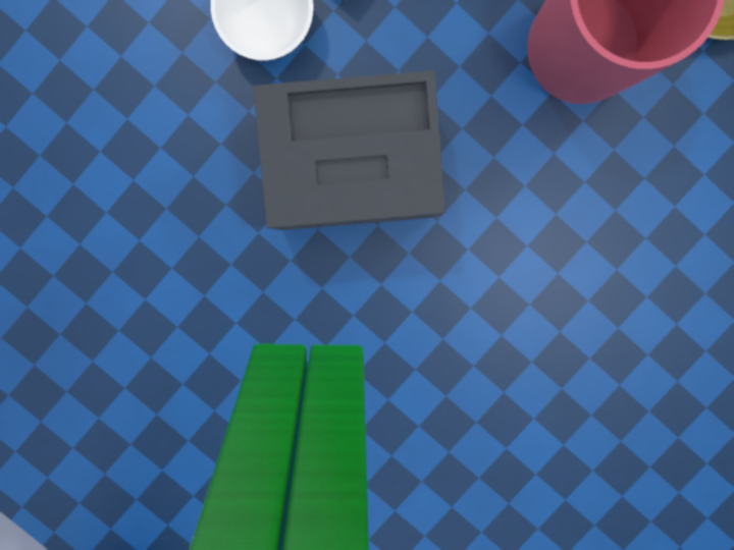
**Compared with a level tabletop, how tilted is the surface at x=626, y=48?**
~0 degrees.

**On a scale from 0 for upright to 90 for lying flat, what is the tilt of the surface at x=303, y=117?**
~90 degrees.

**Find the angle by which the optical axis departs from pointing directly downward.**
~4 degrees.

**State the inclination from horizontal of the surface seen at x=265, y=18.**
~0 degrees.

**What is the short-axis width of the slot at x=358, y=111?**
~3 centimeters.

